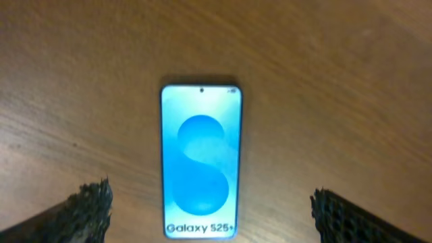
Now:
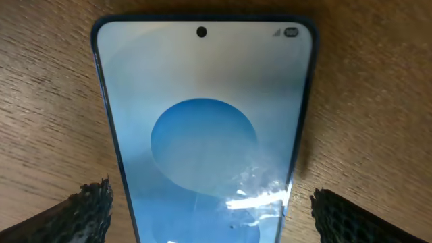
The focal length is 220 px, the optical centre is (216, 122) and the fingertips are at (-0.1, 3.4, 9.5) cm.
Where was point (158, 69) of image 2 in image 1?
[185, 105]
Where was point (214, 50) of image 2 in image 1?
[206, 97]
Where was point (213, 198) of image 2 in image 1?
[206, 167]
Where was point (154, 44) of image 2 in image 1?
[184, 95]
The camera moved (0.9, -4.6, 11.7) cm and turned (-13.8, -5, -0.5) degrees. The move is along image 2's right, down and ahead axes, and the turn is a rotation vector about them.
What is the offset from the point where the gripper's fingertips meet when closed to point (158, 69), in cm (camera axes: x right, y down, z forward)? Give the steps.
Same point in image 1: (185, 105)
Lens distortion: small
Without the rotation = (185, 105) rotated by (13.8, 5, 0.5) degrees = (204, 50)
Disparity in x = 204 - 158 = 46 px
Pixels from centre = 204 - 216 = -12 px
Depth = (focal length * move right - pixels from centre * move ahead) / disparity = (220 * 0.9 - (-12) * 11.7) / 46 = (198 - (-140.4)) / 46 = 338.4 / 46 = 7.4 cm
Right of the camera = (x - centre x) * depth / focal length = (158 - 216) * 7.4 / 220 = -2.0 cm
Down from the camera = (y - centre y) * depth / focal length = (69 - 122) * 7.4 / 220 = -1.8 cm
Offset = (right, down, depth) - fingertips = (-2.0, -1.8, 7.4) - (-0.1, 3.4, 9.5) = (-1.9, -5.2, -2.1) cm
If I closed now, would that point be between the fingertips? no
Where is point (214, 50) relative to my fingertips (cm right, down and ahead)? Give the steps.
Same point in image 1: (206, 97)
Lens distortion: small, but the shift is too small to rely on once the turn is undone
Depth by eye: about 7.6 cm
Right of the camera = (x - centre x) * depth / focal length = (214 - 216) * 7.6 / 220 = -0.1 cm
Down from the camera = (y - centre y) * depth / focal length = (50 - 122) * 7.6 / 220 = -2.5 cm
Offset = (right, down, depth) - fingertips = (-0.1, -2.5, 7.6) - (-0.1, 3.4, 9.5) = (0.0, -5.9, -1.9) cm
If I closed now, would that point be between the fingertips? no
